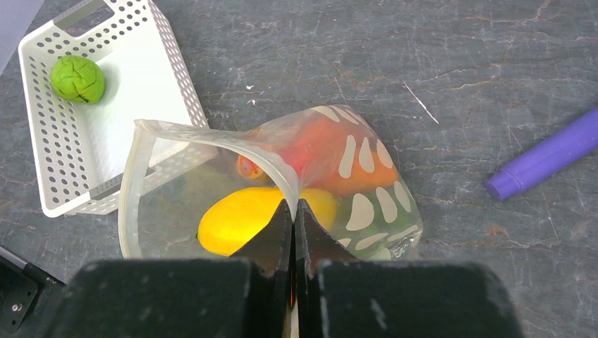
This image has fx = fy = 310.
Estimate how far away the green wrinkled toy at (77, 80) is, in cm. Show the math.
Actual size ≈ 6.7 cm
Opposite edges: (73, 101), (83, 57)
Size in pixels = √((83 − 73)² + (101 − 57)²) = 45 px
Distance = focal length × actual size ÷ size in pixels = 310 × 6.7 ÷ 45 = 46.2 cm
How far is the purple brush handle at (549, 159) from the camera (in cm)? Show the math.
Actual size ≈ 3.1 cm
Opposite edges: (539, 144), (557, 171)
Size in pixels = √((557 − 539)² + (171 − 144)²) = 32 px
Distance = focal length × actual size ÷ size in pixels = 310 × 3.1 ÷ 32 = 30.0 cm
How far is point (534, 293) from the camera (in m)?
0.300
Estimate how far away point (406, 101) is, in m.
0.378
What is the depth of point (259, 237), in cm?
9.5
